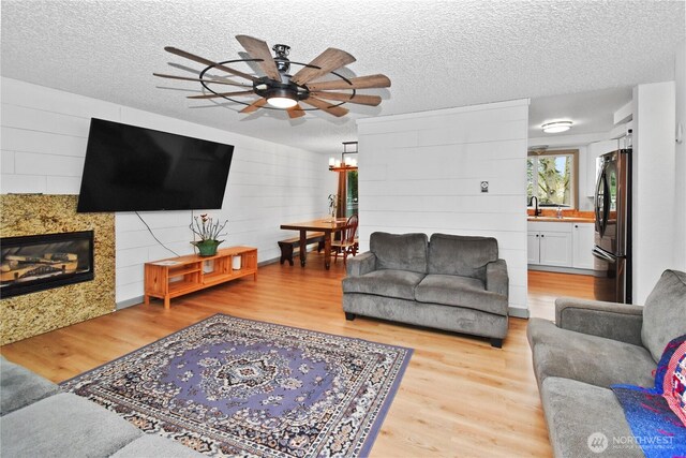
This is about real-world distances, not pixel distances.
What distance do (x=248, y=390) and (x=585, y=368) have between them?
1999 mm

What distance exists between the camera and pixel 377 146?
14.8 ft

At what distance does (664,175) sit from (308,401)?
3632 millimetres

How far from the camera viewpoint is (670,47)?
2406mm

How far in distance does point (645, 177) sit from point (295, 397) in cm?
360

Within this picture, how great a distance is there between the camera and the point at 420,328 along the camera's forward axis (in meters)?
3.39

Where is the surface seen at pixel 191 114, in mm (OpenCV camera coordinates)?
(-1953, -1477, 4332)

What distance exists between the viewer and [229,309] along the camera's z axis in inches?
157

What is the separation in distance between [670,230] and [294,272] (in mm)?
4773

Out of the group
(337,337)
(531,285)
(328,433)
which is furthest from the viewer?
(531,285)

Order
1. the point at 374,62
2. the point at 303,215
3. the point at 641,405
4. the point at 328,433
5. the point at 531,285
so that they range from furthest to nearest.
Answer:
the point at 303,215
the point at 531,285
the point at 374,62
the point at 328,433
the point at 641,405

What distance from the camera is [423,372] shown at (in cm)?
253

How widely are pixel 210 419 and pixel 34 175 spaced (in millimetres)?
2979

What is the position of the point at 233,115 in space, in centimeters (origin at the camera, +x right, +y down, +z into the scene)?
(-143, -148, 439)

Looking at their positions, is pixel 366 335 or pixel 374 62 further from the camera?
pixel 366 335

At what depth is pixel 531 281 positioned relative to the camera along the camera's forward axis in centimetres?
514

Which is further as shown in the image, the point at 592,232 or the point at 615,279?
the point at 592,232

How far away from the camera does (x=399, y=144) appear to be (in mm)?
4355

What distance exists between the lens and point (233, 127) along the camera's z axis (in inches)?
200

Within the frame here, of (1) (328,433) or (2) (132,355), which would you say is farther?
(2) (132,355)

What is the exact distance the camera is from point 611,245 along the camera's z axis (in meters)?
3.43

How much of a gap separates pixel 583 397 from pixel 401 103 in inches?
126

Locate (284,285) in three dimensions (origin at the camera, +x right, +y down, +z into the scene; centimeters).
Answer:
(-87, 84, 499)
